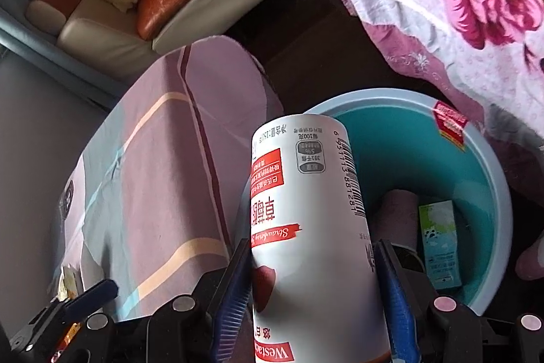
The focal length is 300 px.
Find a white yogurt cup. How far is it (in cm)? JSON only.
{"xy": [315, 248], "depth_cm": 9.9}
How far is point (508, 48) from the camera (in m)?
0.188
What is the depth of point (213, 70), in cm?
46.1
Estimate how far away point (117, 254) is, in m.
0.291
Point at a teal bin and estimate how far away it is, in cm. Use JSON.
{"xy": [491, 169], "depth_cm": 18.7}
